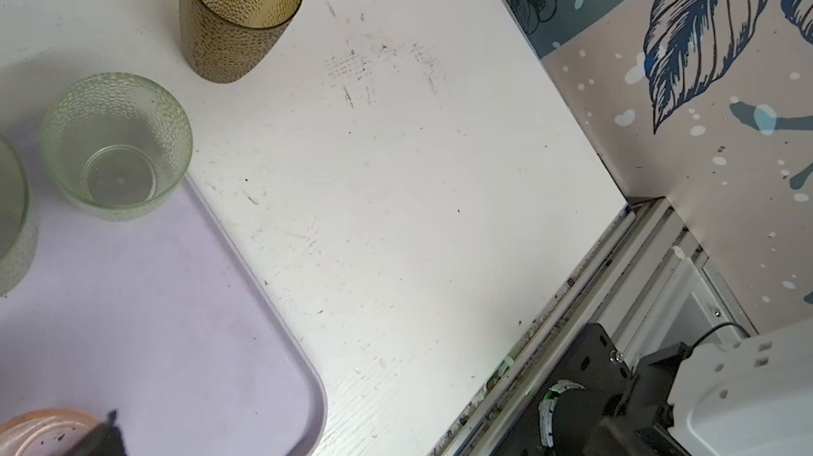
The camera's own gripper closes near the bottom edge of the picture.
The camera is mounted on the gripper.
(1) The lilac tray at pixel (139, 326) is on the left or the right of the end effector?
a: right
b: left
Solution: b
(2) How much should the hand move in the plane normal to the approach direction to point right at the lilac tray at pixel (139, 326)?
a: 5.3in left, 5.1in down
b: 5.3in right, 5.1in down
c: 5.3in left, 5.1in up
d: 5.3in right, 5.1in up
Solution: a
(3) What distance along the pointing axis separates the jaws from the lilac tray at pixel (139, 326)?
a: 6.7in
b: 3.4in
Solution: a
